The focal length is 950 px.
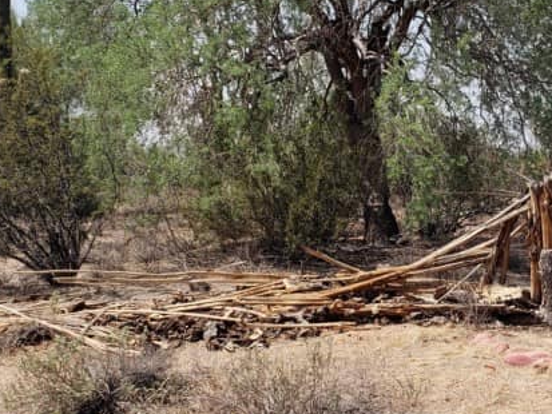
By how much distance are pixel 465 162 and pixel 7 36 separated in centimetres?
890

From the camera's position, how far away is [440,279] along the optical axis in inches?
398

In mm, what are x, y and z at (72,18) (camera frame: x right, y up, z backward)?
(-3528, 3351, -17599)

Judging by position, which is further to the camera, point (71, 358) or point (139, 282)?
point (139, 282)

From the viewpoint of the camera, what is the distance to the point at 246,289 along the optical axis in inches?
420

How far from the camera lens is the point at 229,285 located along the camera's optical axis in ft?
40.5

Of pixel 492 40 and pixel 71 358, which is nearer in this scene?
pixel 71 358

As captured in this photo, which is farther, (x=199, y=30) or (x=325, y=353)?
(x=199, y=30)

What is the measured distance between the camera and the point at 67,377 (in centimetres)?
674

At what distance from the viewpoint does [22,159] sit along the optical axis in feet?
43.1

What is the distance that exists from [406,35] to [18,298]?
7600 mm

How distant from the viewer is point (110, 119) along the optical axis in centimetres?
1422

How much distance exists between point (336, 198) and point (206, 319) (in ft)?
18.9

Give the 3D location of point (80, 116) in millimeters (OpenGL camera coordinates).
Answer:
(-2788, 1318, -14483)

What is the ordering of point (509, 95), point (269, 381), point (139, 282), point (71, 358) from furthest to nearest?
point (509, 95) > point (139, 282) > point (71, 358) > point (269, 381)

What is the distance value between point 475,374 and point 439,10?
9053 mm

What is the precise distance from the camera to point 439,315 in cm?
943

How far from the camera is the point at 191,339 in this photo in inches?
364

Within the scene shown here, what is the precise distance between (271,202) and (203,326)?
540cm

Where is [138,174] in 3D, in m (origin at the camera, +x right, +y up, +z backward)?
(-1.98, 0.48, -14.48)

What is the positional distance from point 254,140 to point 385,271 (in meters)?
4.90

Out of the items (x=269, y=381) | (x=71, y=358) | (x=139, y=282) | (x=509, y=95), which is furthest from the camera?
(x=509, y=95)

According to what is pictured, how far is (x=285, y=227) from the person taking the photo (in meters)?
14.6
